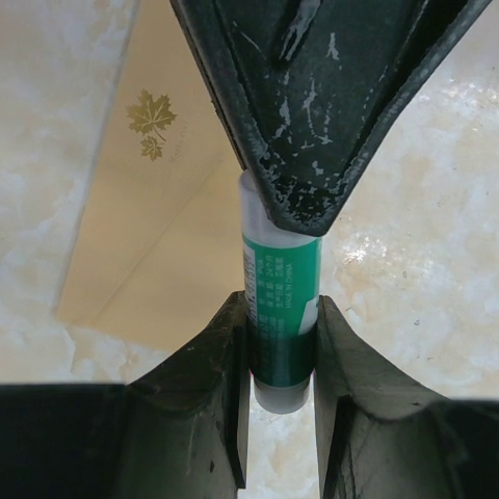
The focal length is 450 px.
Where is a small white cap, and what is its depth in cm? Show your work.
Pixel: (282, 400)
Endpoints: (256, 396), (308, 396)
Apparent span = 308 − 256 = 52 px
Real span ≈ 1.5 cm
Distance = focal length × real span / apparent span = 450 × 1.5 / 52 = 13.0 cm
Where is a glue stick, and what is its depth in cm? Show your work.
Pixel: (282, 254)
Endpoints: (245, 293), (319, 289)
Apparent span = √((319 − 245)² + (293 − 289)²) = 74 px
Real span ≈ 1.8 cm
Distance = focal length × real span / apparent span = 450 × 1.8 / 74 = 10.9 cm
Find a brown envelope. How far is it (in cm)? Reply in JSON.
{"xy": [156, 272], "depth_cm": 23.7}
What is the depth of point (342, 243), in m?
0.238
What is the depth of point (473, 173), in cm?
23.3
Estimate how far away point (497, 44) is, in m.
0.222
